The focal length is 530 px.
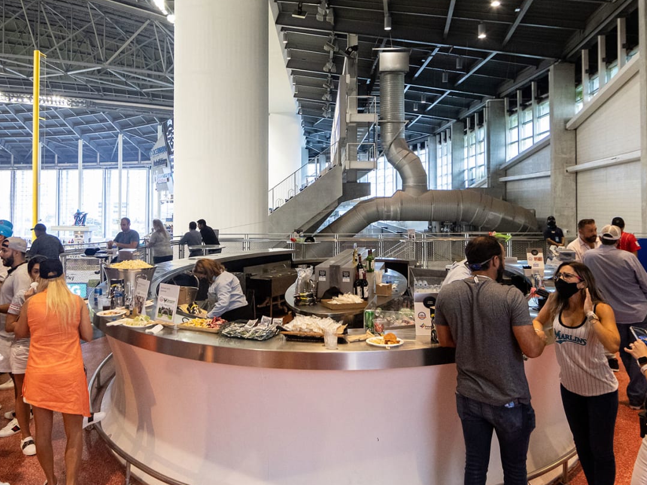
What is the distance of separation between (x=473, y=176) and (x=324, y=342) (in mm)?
25070

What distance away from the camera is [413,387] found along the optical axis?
3083mm

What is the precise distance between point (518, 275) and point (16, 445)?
15.1 ft

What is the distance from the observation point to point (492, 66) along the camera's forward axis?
2066 centimetres

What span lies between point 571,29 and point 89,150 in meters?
33.5

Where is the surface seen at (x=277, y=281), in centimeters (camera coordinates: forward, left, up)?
(526, 49, -40)

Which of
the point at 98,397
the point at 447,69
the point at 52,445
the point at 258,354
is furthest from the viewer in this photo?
the point at 447,69

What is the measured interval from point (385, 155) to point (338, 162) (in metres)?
2.64

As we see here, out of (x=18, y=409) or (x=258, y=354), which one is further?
(x=18, y=409)

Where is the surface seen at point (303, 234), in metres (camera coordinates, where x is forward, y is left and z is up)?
(16.74, 0.71, 0.24)

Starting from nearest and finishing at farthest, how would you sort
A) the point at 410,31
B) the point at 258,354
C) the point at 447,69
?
the point at 258,354 → the point at 410,31 → the point at 447,69

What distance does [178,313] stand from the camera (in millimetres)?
3580

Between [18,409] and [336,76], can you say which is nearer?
[18,409]

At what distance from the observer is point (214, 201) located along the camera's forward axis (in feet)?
35.1

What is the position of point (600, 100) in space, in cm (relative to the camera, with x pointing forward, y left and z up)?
(1555, -741, 385)

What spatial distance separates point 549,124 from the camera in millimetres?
19173

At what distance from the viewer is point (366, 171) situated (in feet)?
58.1

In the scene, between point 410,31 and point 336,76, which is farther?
point 336,76

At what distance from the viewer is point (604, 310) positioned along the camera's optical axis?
279 cm

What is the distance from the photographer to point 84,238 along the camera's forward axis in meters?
18.7

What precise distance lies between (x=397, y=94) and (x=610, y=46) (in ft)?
19.1

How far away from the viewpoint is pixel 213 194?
1068 cm

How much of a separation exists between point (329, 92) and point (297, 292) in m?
19.5
